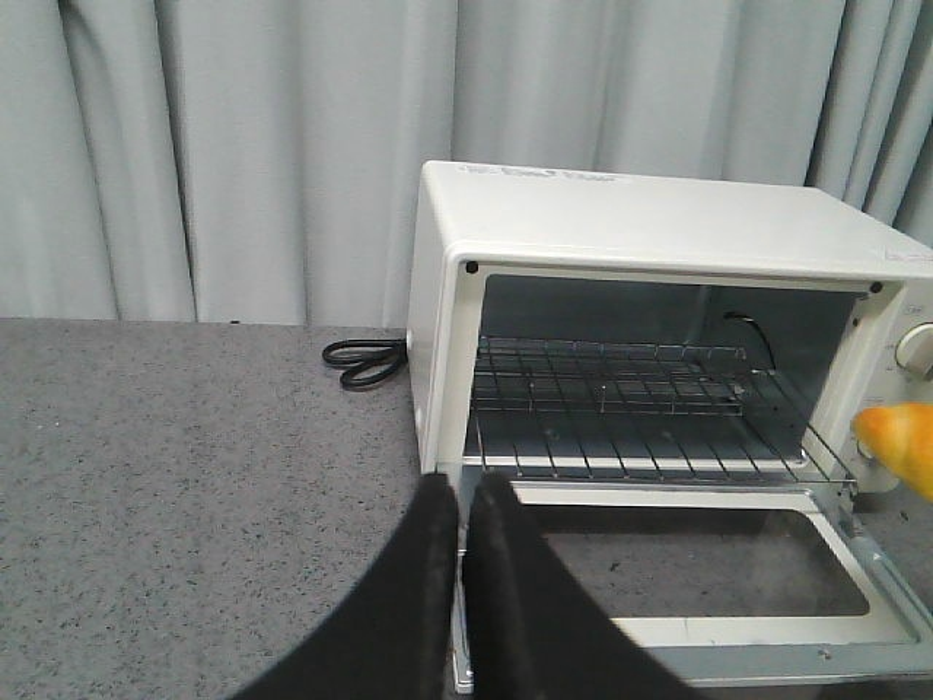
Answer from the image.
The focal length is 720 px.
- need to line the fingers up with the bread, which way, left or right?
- Right
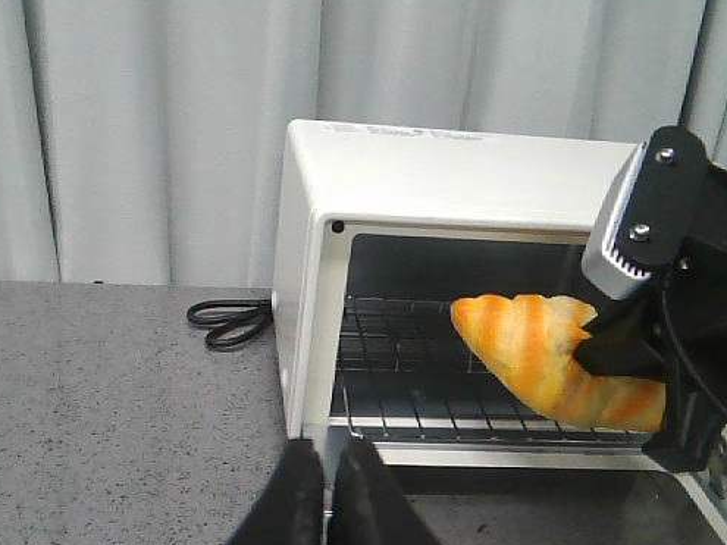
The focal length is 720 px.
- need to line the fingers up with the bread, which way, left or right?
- Right
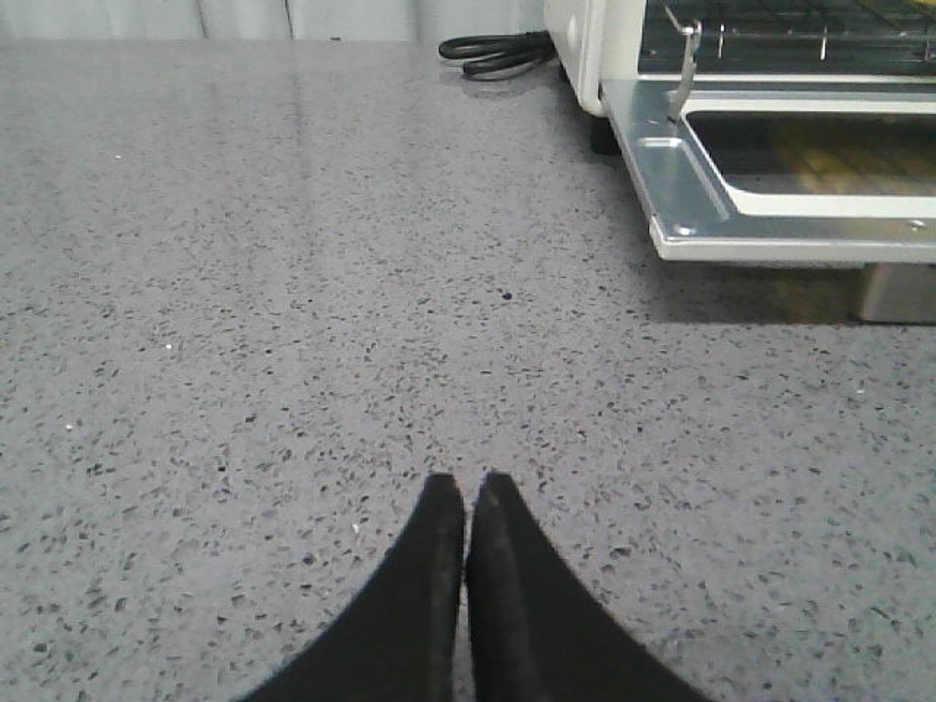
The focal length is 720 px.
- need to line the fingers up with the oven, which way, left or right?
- Right
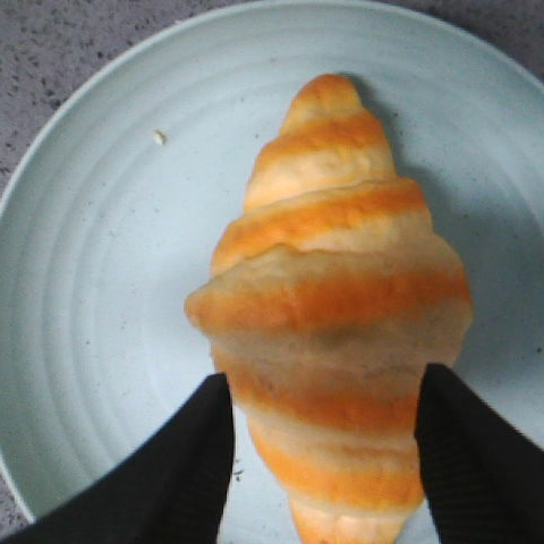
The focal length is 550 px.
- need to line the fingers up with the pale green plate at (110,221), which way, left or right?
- Left
